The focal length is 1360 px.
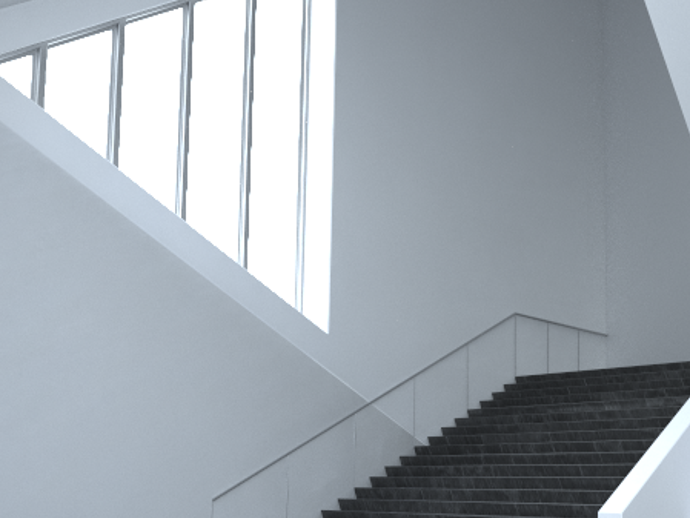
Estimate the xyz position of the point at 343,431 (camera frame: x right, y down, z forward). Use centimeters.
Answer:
(-3, 251, 1987)

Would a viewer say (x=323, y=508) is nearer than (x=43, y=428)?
No

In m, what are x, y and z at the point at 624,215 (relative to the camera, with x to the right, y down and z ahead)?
(5.34, -0.82, 26.65)

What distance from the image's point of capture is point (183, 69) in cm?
1870

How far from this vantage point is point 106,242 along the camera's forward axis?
16524mm

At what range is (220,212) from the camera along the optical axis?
1911 cm

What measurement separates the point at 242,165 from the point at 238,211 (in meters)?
0.68

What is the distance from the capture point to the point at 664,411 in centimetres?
1878

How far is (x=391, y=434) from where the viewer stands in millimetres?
20788

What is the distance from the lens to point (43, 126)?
1589 centimetres

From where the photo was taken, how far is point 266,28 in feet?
66.6

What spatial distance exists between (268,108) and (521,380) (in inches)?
274

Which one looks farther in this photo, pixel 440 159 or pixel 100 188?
pixel 440 159

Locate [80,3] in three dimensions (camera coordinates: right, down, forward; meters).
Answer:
(-3.24, -3.13, 16.55)

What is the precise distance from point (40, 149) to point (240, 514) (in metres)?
5.58

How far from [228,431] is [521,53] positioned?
10436 mm

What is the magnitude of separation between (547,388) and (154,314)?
8160mm

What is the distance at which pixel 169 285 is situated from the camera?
56.8ft

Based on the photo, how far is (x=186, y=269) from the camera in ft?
57.7

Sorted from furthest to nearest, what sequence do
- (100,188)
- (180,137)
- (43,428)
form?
1. (180,137)
2. (100,188)
3. (43,428)

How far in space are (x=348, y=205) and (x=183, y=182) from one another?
3.04 m

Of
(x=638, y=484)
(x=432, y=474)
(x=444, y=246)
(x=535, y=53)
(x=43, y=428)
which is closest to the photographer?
(x=638, y=484)

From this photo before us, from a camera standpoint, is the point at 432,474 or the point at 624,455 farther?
the point at 432,474
